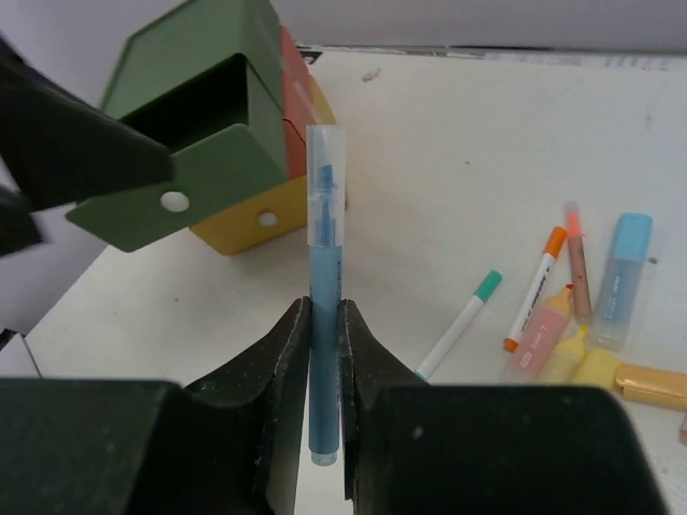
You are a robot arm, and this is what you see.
What would the blue pen at (325, 138) measure tip to tip, in cm? Answer in JSON.
=> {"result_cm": 11.8}
What is the distance between the camera and the orange cap at (556, 238), in cm? Answer in JSON.
=> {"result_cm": 37.1}
